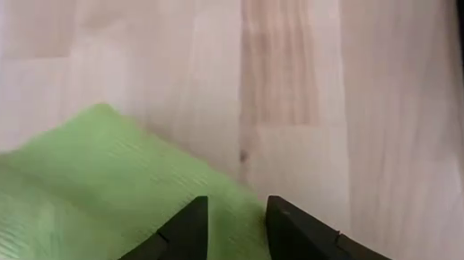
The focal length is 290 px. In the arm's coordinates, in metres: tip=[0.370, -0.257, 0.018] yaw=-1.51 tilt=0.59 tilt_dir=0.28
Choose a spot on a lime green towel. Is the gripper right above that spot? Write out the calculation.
Lime green towel: pixel (82, 215)
Where the gripper would land: (238, 216)
Offset right in the picture ≈ -0.071 m
Offset up in the picture ≈ 0.001 m
Picture right, in the arm's axes = (cos(yaw), sin(yaw)) = (cos(-1.51), sin(-1.51)) = (0.061, -0.998)
Picture up, in the arm's axes = (-sin(yaw), cos(yaw)) = (0.998, 0.061)
Move = offset right × picture right + offset up × picture up = -0.071 × (0.061, -0.998) + 0.001 × (0.998, 0.061) = (-0.003, 0.071) m
New position = tip + move = (0.370, -0.257) + (-0.003, 0.071) = (0.367, -0.186) m
Length of the move = √((-0.003)² + 0.071²) = 0.071 m
Lined up (within 0.02 m)? 0.071 ≥ 0.02, so no
